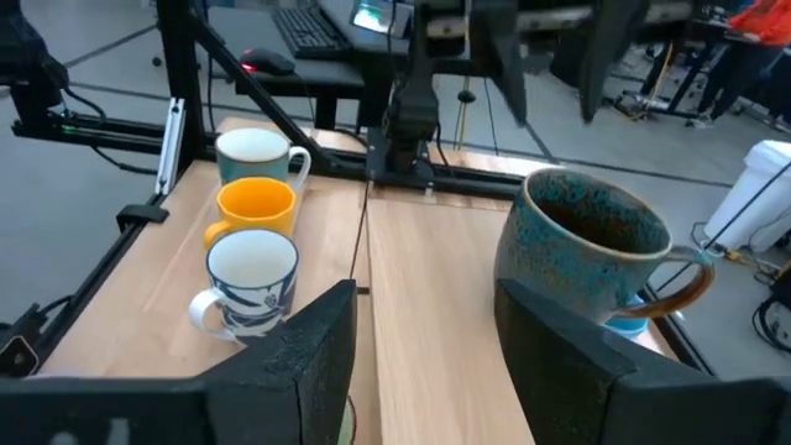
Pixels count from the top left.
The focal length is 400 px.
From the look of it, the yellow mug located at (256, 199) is 51.0 centimeters from the camera.
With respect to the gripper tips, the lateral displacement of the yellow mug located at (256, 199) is 18.5 centimeters left.
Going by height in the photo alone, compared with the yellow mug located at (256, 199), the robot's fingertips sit lower.
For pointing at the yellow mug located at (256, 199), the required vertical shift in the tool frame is down.
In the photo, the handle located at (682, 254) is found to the right of the gripper.
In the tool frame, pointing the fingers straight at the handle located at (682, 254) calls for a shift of 17.0 centimeters right and 4.8 centimeters down.
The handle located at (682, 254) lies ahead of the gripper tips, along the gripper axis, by 13.1 centimeters.
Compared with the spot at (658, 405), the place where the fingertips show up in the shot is higher.
